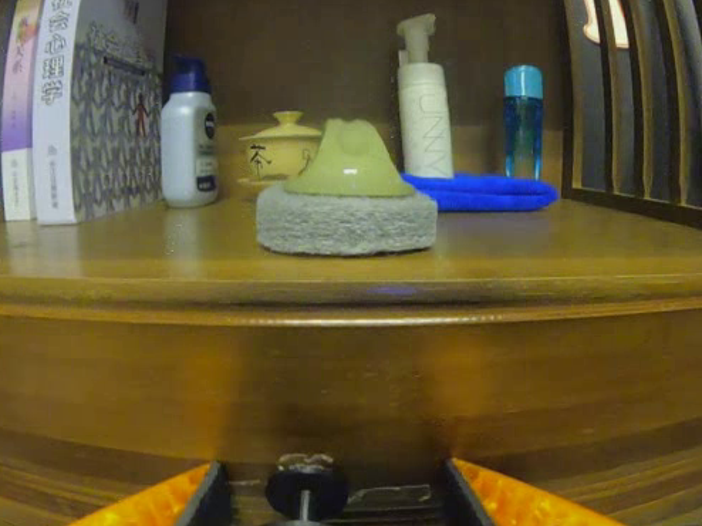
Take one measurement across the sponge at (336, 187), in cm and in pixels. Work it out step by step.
Actual size ≈ 5.9 cm
Opposite edges: (267, 187), (414, 187)
Size in the image = 414 - 267 = 147 px
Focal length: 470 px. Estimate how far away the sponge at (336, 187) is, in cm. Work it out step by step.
Distance = focal length * actual size / size in the image = 470 * 5.9 / 147 = 18.9 cm
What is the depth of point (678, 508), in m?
0.147
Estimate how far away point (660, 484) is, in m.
0.147
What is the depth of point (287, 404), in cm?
13.7
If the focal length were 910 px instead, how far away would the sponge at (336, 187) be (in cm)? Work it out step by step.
Distance = focal length * actual size / size in the image = 910 * 5.9 / 147 = 36.5 cm
